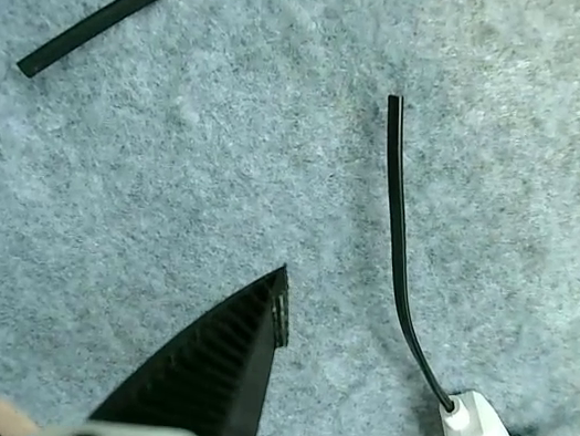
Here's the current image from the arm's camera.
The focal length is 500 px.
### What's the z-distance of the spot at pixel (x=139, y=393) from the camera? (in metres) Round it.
0.09 m

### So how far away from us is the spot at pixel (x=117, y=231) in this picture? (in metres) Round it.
0.19 m

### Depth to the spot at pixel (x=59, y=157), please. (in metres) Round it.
0.17 m

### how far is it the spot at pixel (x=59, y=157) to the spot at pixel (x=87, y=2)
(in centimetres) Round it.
5 cm

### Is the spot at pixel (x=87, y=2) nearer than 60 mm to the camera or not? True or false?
false

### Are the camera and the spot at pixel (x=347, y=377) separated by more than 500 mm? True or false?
false

